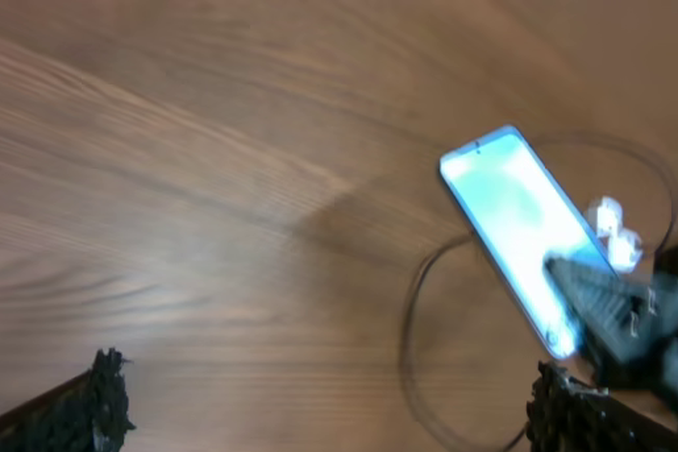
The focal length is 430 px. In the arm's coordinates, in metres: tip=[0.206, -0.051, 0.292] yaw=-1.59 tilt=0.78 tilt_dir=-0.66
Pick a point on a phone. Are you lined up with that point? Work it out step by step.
Phone: at (532, 228)
Going straight down, the gripper lands at: (145, 322)
Error right in the picture ≈ 0.226 m
Error up in the picture ≈ 0.072 m
Picture right, in the arm's axes = (cos(yaw), sin(yaw)) = (cos(-1.59), sin(-1.59)) = (-0.019, -1.000)
Picture up, in the arm's axes = (-sin(yaw), cos(yaw)) = (1.000, -0.019)
Move = error right * picture right + error up * picture up = 0.226 * (-0.019, -1.000) + 0.072 * (1.000, -0.019) = (0.068, -0.227) m
Target = tip + move = (0.206, -0.051) + (0.068, -0.227) = (0.274, -0.278) m
Length of the move = sqrt(0.068^2 + (-0.227)^2) = 0.237 m
Lined up (within 0.02 m)? 0.237 >= 0.02, so no
